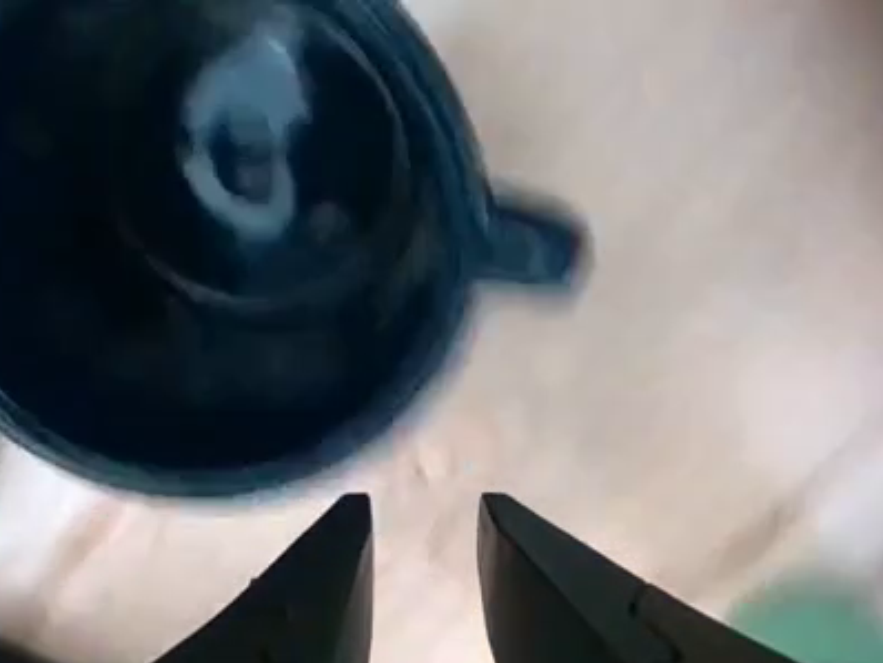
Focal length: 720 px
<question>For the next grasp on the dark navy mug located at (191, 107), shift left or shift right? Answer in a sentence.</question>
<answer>Horizontally, the dark navy mug located at (191, 107) is offset from the gripper to the left.</answer>
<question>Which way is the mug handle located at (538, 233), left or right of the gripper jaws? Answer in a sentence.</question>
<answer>Aligning the TCP with the mug handle located at (538, 233) requires a shift to the right.</answer>
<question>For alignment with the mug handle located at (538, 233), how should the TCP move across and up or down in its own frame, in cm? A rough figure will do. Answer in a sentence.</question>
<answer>In the gripper's own frame, pointing the fingers straight at the mug handle located at (538, 233) calls for a shift of 2 cm right and 4 cm up.</answer>
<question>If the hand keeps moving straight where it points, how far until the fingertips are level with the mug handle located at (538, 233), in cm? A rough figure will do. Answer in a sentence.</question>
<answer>For the fingertips to be even with the mug handle located at (538, 233), the arm must advance 4 cm.</answer>
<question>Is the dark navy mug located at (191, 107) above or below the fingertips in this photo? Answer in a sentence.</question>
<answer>The dark navy mug located at (191, 107) appears above the fingertips in the photo.</answer>
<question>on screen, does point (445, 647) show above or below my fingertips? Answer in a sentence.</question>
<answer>Point (445, 647) appears below the fingertips in the photo.</answer>
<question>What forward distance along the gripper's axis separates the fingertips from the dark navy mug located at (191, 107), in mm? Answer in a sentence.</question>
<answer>The axial distance from the jaws to the dark navy mug located at (191, 107) is 92 mm.</answer>
